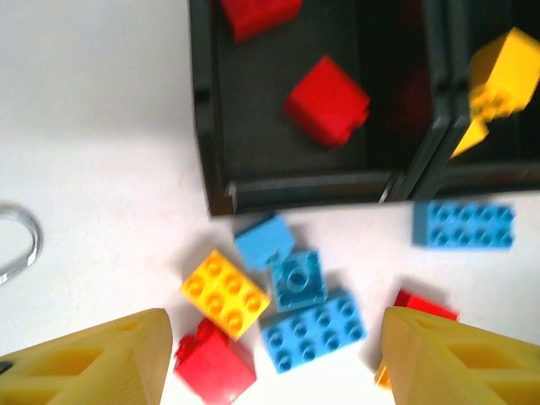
If the gripper ignored the item closer to the image's top edge, which of the blue brick located at [445, 224] or the yellow brick located at [225, 295] would it pick? Answer: the yellow brick
On the horizontal interval spanning the centers of the yellow brick located at [225, 295] and the blue brick located at [445, 224], which end, left or right, is the yellow brick located at [225, 295] at? Answer: left
A list of the two items meant to run from left to right was accidentally written right to left. Which item heads that mistaken list, the blue brick located at [445, 224] or the yellow brick located at [225, 295]? Answer: the blue brick
If a loop walks image rows from top to bottom, which of the yellow brick located at [225, 295] or the blue brick located at [445, 224] does it hit first? Answer: the blue brick
